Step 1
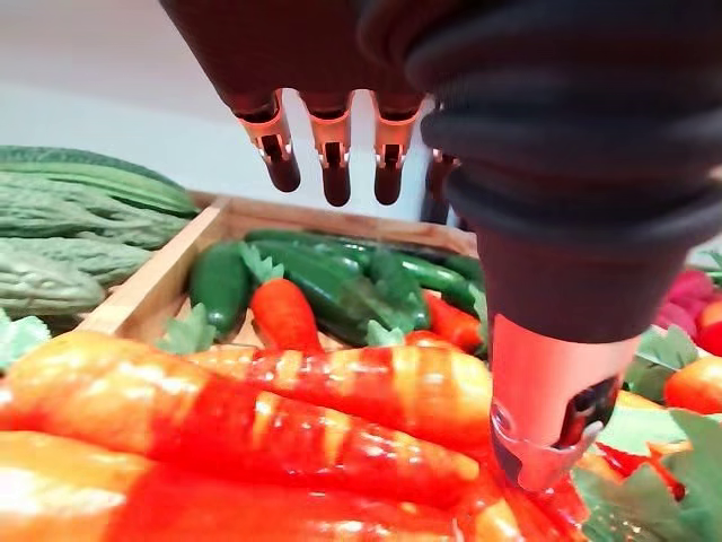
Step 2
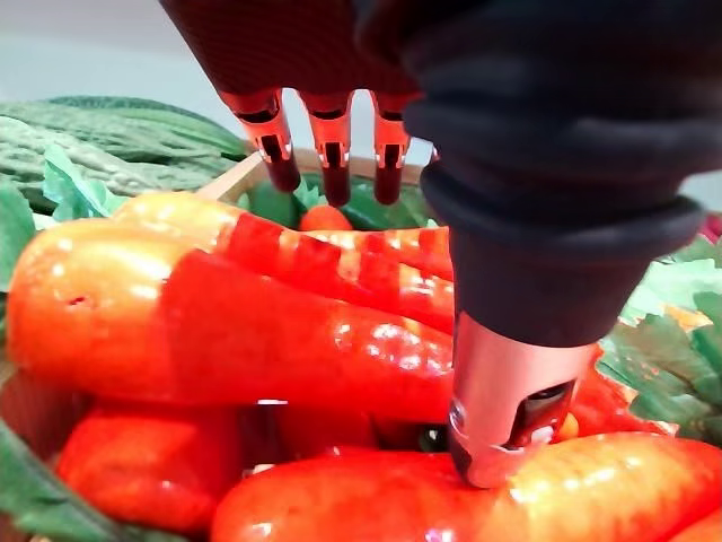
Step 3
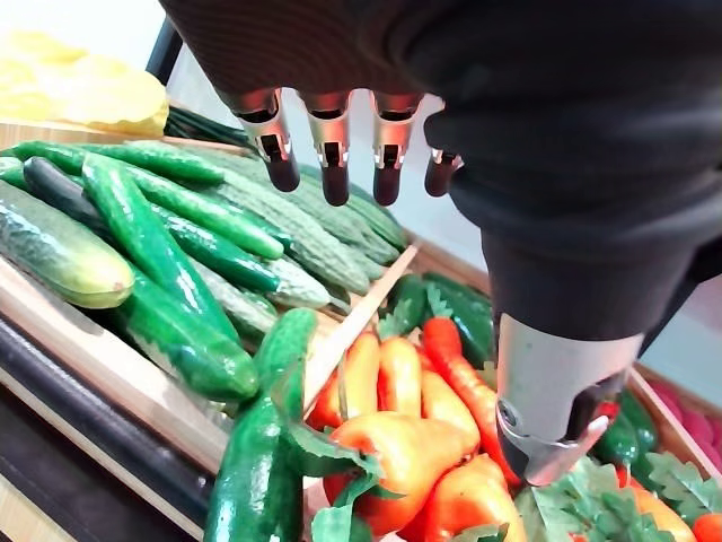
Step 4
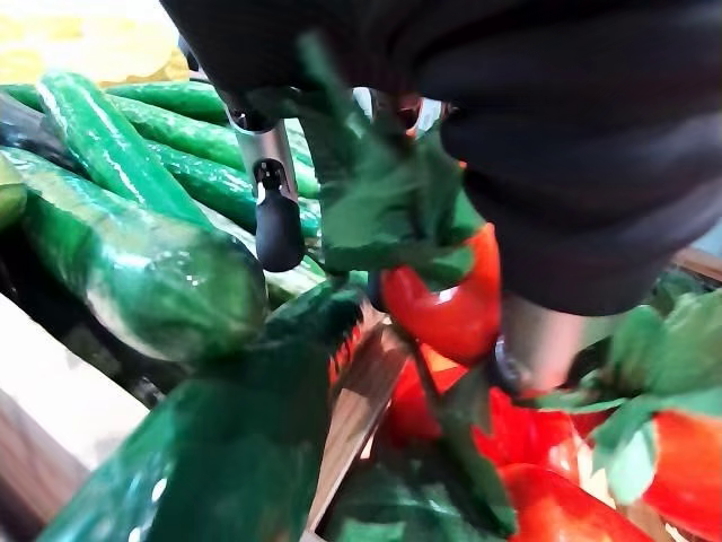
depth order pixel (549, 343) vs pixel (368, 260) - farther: pixel (368, 260)
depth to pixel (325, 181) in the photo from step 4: 10.1 centimeters
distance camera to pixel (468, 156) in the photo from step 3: 6.2 centimeters
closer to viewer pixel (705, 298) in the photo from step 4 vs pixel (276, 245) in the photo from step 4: pixel (705, 298) in the photo from step 4
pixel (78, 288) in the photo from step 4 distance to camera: 9.3 centimeters
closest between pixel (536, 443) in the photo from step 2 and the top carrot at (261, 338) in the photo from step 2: pixel (536, 443) in the photo from step 2
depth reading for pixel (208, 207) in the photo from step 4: 20.6 centimeters
